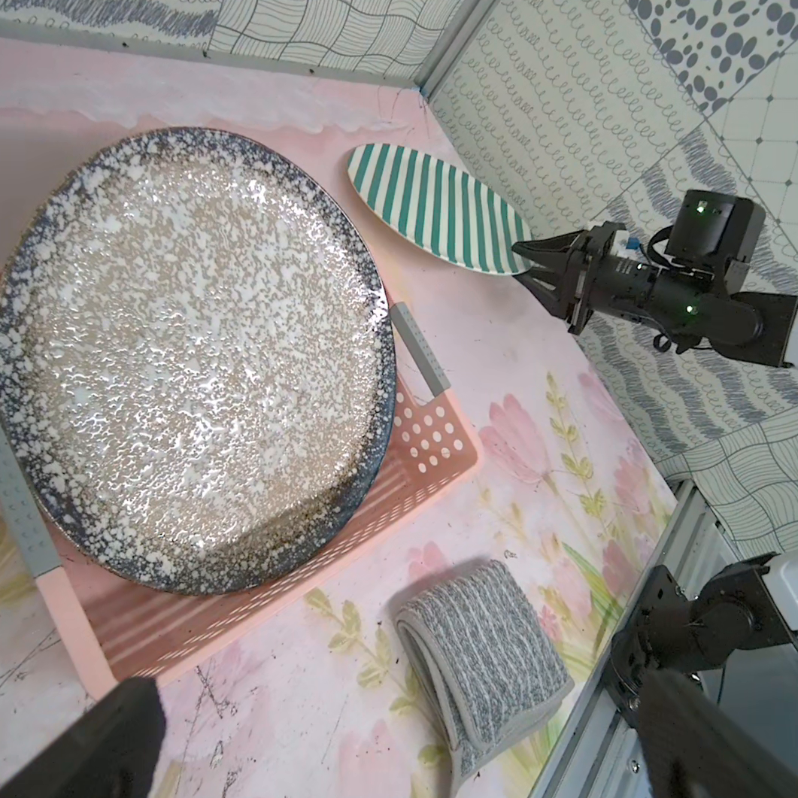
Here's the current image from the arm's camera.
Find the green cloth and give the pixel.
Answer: not in frame
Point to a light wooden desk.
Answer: not visible
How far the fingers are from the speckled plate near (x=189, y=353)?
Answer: 27.2 cm
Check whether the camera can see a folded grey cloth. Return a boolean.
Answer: true
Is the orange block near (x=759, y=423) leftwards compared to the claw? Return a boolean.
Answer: no orange block in view
